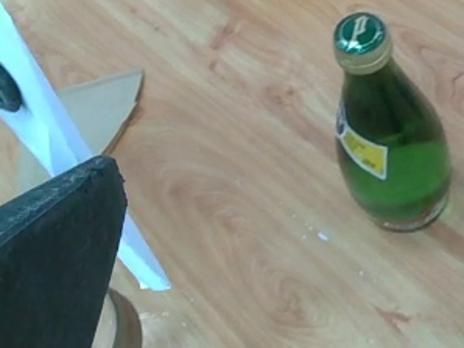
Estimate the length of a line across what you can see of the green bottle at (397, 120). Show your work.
Physical span: about 6.0 cm
Edge pixels: (335, 124), (439, 118)
Span in pixels = sqrt((439 - 335)^2 + (124 - 118)^2) = 104 px
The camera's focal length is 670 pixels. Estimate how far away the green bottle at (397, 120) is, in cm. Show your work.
Depth = focal length * physical span / span in pixels = 670 * 6.0 / 104 = 38.7 cm
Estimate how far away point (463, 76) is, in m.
0.51
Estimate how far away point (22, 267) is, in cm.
10.0
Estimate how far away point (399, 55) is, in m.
0.53
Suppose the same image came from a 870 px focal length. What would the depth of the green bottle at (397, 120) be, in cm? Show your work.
Depth = focal length * physical span / span in pixels = 870 * 6.0 / 104 = 50.2 cm
